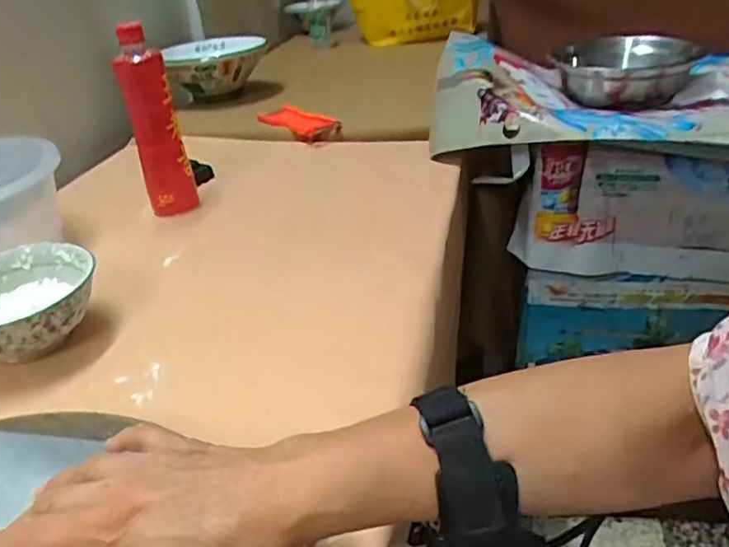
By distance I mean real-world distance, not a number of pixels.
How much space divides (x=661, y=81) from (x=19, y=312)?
2.658 ft

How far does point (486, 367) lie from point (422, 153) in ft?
1.460

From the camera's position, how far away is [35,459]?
1.181 ft

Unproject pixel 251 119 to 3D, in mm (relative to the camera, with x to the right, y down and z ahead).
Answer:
(-204, -277, 1080)

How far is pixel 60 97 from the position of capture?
3.483ft

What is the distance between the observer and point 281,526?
25.8 cm

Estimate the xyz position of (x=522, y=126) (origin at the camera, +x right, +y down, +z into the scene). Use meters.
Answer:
(0.209, -0.195, 0.807)

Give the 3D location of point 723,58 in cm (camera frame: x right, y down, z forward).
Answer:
(52.5, -31.4, 90.4)

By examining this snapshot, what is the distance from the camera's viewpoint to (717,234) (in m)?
0.810

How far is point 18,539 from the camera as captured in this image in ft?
0.832

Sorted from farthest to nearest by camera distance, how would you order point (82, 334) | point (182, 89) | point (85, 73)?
point (182, 89) > point (85, 73) > point (82, 334)

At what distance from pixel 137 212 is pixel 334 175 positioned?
0.936 ft

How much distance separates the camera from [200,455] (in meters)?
0.291

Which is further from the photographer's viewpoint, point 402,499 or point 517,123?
point 517,123

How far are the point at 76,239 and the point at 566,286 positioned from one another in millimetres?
729

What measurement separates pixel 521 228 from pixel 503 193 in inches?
2.86

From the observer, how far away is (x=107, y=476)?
0.284 metres

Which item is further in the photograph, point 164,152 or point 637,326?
point 637,326

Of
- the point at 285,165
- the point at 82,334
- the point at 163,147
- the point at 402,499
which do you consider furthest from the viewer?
the point at 285,165

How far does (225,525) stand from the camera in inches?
9.95

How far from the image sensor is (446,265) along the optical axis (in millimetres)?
719

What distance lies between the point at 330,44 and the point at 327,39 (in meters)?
0.026

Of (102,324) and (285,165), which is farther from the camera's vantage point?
(285,165)
